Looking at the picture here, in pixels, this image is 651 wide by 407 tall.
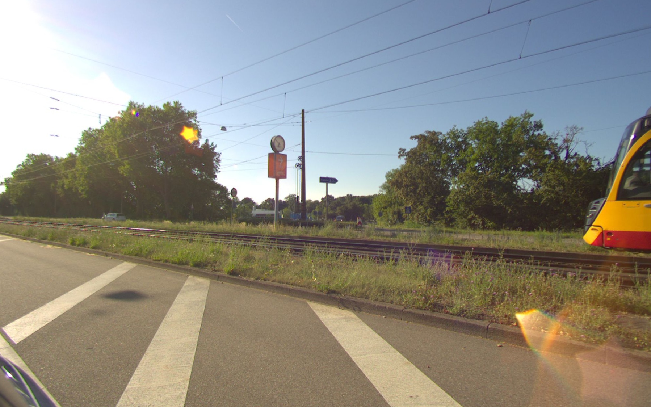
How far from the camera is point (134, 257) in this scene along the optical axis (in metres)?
9.51

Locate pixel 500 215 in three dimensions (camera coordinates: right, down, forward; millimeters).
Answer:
(17068, 1125, 35912)

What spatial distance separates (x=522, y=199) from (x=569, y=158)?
6.19 m

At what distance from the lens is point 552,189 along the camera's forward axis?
99.4ft

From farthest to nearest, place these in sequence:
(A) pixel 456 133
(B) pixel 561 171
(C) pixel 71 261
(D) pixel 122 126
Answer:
1. (D) pixel 122 126
2. (A) pixel 456 133
3. (B) pixel 561 171
4. (C) pixel 71 261

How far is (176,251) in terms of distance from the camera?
862cm

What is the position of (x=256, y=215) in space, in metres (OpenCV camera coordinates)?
(-7.60, 1.34, 39.39)

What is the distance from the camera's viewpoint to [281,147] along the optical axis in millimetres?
20318

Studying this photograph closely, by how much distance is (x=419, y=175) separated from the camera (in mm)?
47599

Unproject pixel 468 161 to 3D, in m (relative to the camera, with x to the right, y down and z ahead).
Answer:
(14.60, -4.21, 37.65)

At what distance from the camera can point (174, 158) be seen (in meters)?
51.8

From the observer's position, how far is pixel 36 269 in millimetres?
8058

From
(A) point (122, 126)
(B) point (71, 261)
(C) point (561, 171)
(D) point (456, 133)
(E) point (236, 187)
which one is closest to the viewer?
(B) point (71, 261)

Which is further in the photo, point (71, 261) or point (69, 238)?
point (69, 238)

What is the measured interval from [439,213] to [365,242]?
2981cm

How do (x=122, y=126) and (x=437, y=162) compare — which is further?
(x=122, y=126)

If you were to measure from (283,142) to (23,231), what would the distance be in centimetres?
1453

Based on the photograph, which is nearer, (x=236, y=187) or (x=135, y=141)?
(x=236, y=187)

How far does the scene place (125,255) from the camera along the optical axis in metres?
9.90

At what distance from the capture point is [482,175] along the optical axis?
3457 centimetres

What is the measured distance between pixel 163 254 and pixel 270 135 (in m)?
12.1

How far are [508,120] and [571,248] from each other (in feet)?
106

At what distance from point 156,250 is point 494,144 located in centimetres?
3449
